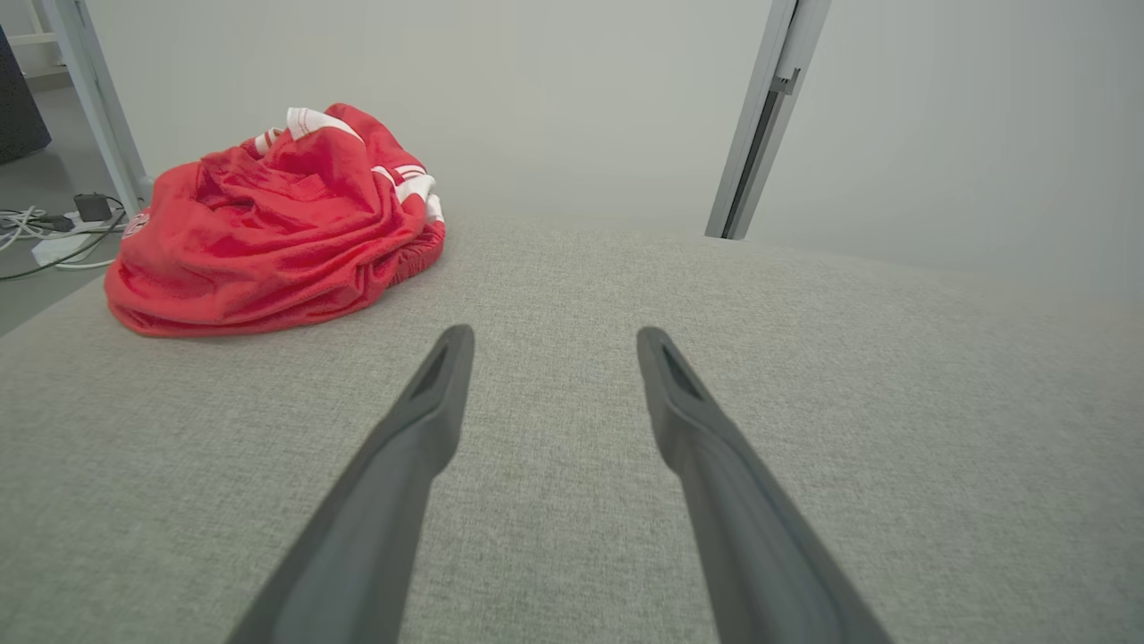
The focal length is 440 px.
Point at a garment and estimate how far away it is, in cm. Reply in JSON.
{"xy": [279, 222], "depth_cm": 25.7}
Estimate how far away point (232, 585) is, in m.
0.148
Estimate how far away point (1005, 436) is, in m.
0.228
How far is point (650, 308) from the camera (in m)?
0.298
